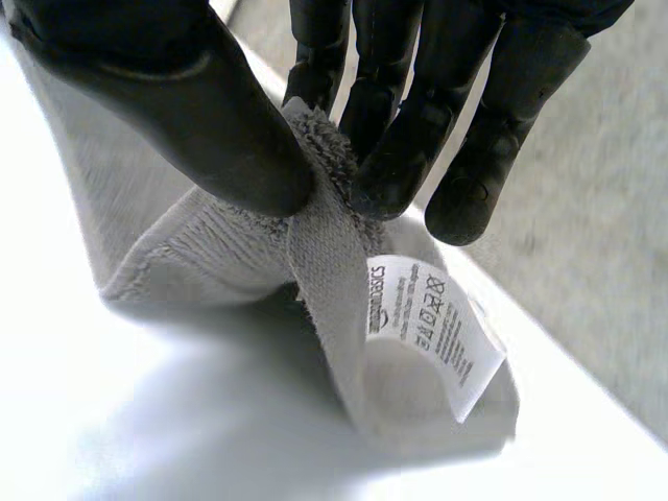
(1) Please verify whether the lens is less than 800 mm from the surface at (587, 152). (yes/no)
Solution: Yes
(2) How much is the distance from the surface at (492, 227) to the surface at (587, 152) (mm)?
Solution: 149
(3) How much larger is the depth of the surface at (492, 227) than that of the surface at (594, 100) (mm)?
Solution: 80
